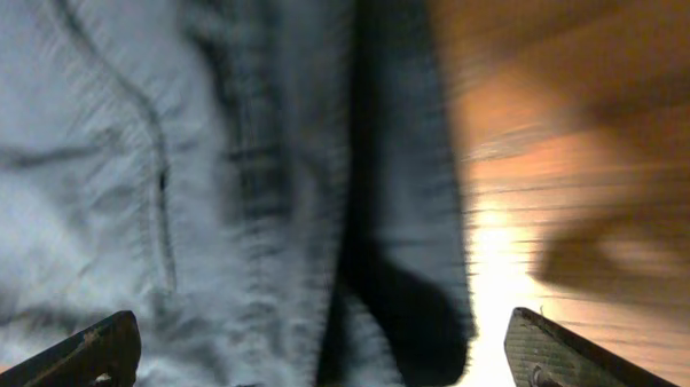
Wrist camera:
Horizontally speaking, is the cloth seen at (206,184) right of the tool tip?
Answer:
no
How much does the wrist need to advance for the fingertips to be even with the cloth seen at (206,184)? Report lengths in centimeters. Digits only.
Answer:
6.8
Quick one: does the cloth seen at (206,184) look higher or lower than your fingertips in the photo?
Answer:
higher
